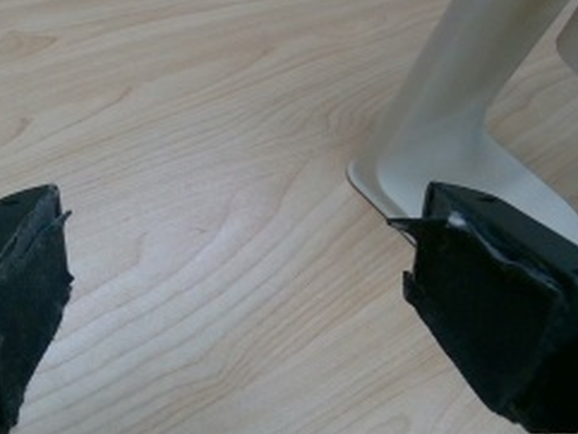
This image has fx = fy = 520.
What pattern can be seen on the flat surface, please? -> A wavy wood-grain pattern
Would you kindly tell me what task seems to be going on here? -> The open gripper seems to be positioned near a pale stand-like object, though the exact task isn't clear.
Find the distance between the cream plastic cup dispenser stand seen at (466,135) and the spot at (142,404). A rough figure will do. -> The distance is about 24 centimeters.
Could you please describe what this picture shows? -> A close view of a light wood-grain surface with part of a cream-coloured stand-like object at the upper right and two black gripper fingers at the left and right edges.
